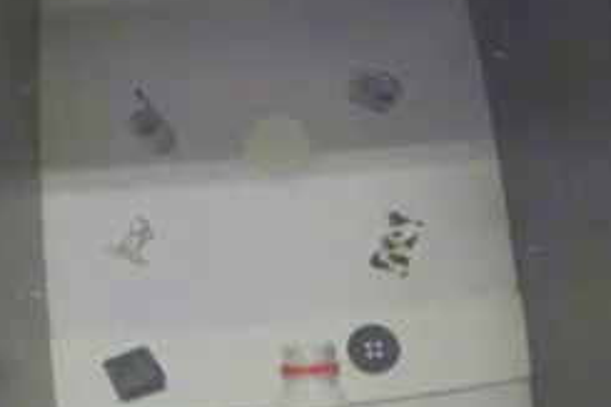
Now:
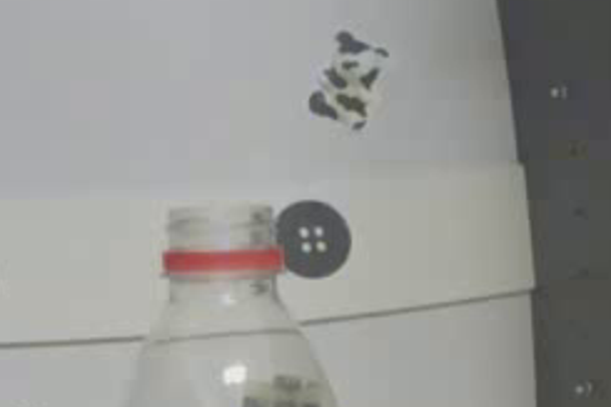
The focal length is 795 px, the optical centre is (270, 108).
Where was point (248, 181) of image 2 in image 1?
[331, 313]
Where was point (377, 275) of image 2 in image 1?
[420, 371]
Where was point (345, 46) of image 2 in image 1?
[394, 220]
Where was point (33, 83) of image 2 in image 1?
[188, 253]
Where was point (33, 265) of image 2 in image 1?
[191, 372]
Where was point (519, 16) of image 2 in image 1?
[514, 192]
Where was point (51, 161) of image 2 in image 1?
[202, 304]
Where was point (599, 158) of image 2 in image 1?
[559, 292]
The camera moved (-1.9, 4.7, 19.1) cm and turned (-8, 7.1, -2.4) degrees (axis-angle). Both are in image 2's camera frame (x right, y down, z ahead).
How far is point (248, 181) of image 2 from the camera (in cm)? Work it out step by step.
Same point in image 1: (331, 313)
Lens distortion: too large to triangulate
Estimated depth ~ 35.7 cm
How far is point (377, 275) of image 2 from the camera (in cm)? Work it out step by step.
Same point in image 1: (420, 371)
Lens distortion: too large to triangulate
Estimated depth ~ 35.7 cm
